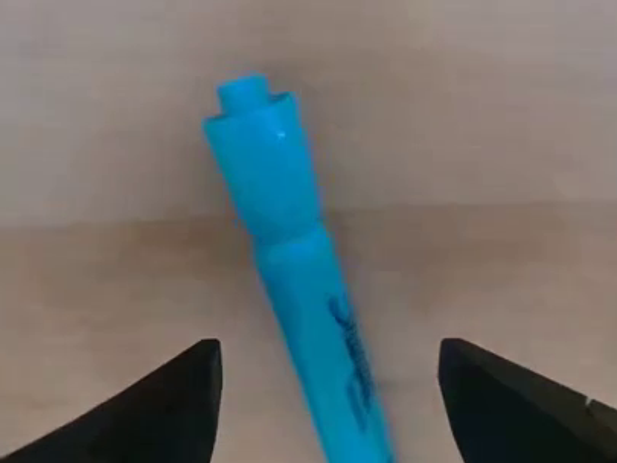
(1) Relative to the gripper's current aim, how far over and up or down is the blue marker @ (308, 329)? No need to be exact.
Solution: 0.01 metres to the left and 0.01 metres up
